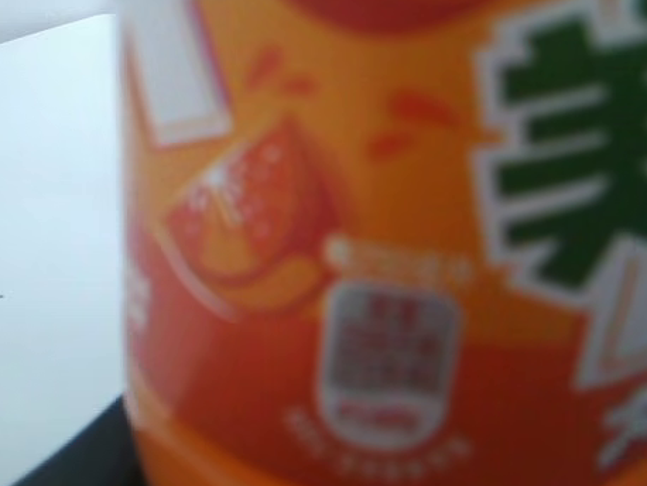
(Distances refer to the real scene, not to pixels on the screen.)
the point at (2, 102)–the point at (16, 12) distance = 17.1 centimeters
the point at (99, 332) to the point at (28, 191) straight line = 10.6 centimeters
nearer the camera, the point at (99, 332) or the point at (28, 191) = the point at (99, 332)
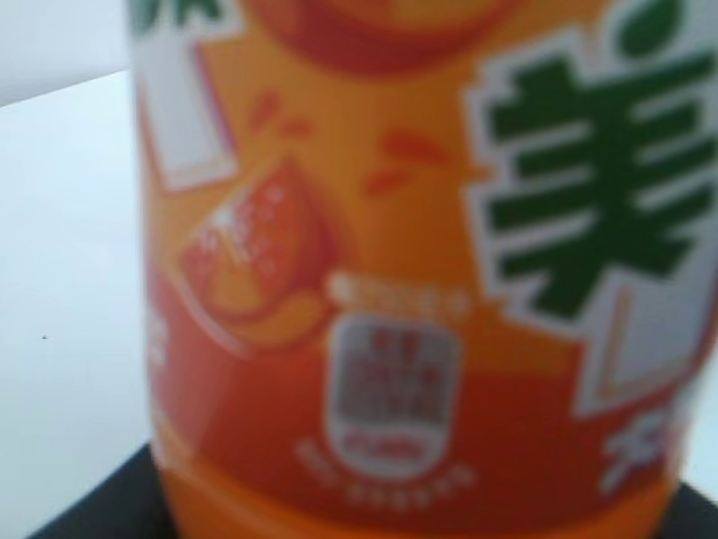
the point at (6, 80)–the point at (75, 315) distance = 31.5 centimeters
the point at (53, 415) to the point at (705, 453) straight line = 23.3 centimeters
nearer the camera, the point at (75, 315) or the point at (116, 436) = the point at (116, 436)
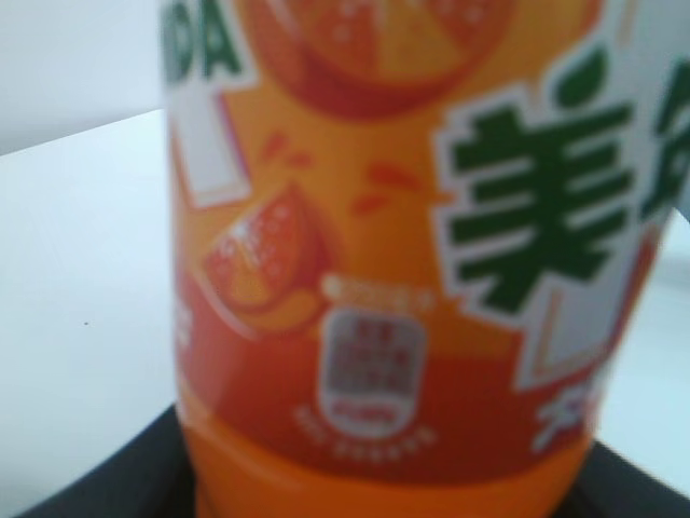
the point at (157, 239)–the point at (24, 127) distance = 25.2 centimeters
the point at (8, 386) to the point at (109, 391) straight line = 4.3 centimeters
nearer the camera, the point at (90, 401) or the point at (155, 208) = the point at (90, 401)
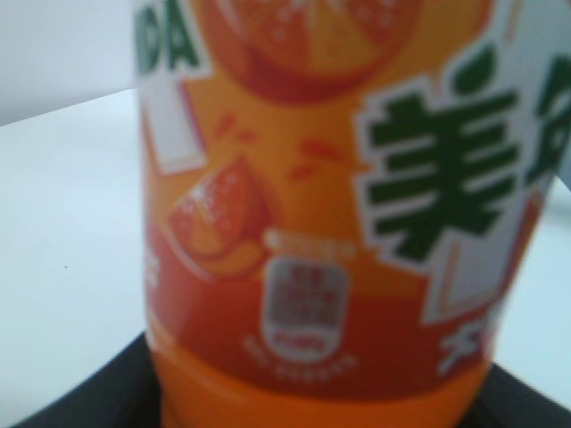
the point at (112, 127)–the point at (33, 14) distance = 17.1 centimeters
the point at (547, 241) to the point at (49, 29) straight line = 55.5 centimeters
nearer the camera, the point at (33, 14) or the point at (6, 149) = the point at (6, 149)
